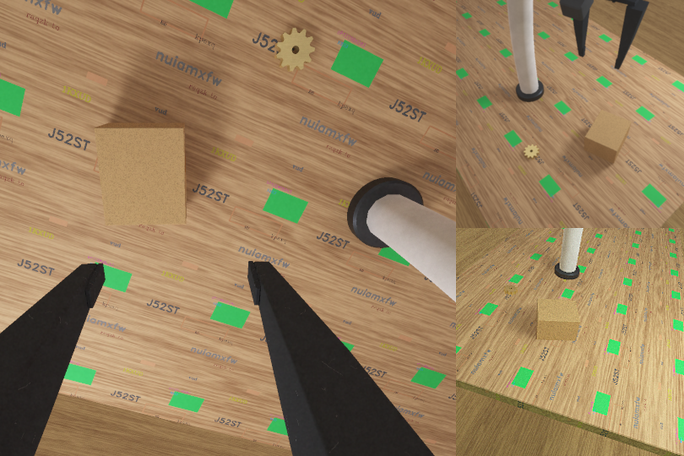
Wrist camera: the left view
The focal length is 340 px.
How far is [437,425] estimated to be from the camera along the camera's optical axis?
617 mm

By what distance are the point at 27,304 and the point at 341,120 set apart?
0.472 metres

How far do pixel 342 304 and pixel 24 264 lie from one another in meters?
0.442

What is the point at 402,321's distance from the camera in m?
0.526

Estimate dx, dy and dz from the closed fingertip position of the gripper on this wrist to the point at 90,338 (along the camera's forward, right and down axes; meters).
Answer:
(0.325, -0.175, 0.141)

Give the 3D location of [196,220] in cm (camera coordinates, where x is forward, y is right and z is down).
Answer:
(43.2, -4.1, -0.9)

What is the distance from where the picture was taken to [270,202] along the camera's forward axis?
43.4 cm

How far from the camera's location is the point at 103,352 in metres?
0.491

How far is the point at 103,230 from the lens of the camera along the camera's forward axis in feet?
1.388

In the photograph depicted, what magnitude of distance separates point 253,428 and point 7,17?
0.662 metres

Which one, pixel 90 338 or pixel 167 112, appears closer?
pixel 167 112

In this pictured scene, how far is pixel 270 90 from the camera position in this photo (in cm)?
38.5

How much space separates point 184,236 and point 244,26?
9.79 inches

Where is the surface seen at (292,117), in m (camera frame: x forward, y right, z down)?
(0.398, 0.075, -0.129)

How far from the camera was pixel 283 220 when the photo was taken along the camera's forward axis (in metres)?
0.444

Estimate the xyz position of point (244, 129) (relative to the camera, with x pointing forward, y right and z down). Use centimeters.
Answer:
(39.7, 1.9, -11.5)

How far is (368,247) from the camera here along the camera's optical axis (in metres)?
0.473

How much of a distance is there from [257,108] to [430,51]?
198 mm

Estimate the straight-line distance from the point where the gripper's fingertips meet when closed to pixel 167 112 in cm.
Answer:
27.5

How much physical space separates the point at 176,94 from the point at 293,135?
0.144 meters

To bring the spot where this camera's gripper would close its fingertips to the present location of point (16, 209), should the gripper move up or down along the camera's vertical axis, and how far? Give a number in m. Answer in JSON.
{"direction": "up", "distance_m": 0.042}

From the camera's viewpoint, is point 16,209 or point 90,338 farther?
point 90,338

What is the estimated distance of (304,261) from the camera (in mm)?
470
